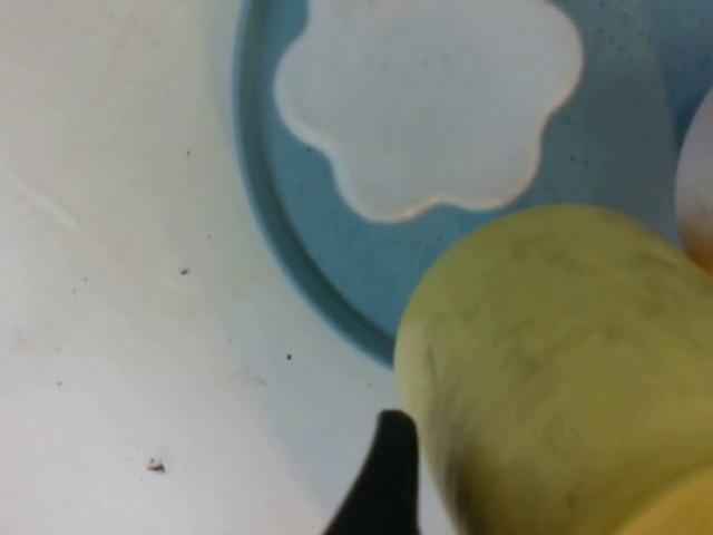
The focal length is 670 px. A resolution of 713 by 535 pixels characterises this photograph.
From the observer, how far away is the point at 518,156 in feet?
0.71

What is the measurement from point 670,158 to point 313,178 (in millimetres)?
114

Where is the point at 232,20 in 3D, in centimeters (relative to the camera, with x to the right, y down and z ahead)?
(-3.9, -8.3, 21.5)

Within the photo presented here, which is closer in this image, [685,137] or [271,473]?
[685,137]

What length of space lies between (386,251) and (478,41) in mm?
71

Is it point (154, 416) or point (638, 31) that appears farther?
point (154, 416)

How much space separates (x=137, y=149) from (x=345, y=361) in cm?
10.0

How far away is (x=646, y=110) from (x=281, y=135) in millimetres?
115

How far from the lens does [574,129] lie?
0.705 feet

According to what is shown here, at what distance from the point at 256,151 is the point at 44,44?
7.5 cm

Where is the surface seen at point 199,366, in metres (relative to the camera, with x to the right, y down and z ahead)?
(-0.055, 0.030, 0.241)

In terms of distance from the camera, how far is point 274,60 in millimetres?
212

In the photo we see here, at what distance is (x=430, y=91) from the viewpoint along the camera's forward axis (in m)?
0.21

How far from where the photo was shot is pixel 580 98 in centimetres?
21.3

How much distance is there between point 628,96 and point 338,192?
96mm

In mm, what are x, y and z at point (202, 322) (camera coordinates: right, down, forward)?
(-53, 14, 237)

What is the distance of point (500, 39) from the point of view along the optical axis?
20.9 centimetres

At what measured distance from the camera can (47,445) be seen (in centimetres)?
25.1

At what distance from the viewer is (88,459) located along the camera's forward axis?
252mm

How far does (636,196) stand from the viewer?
21.9 centimetres
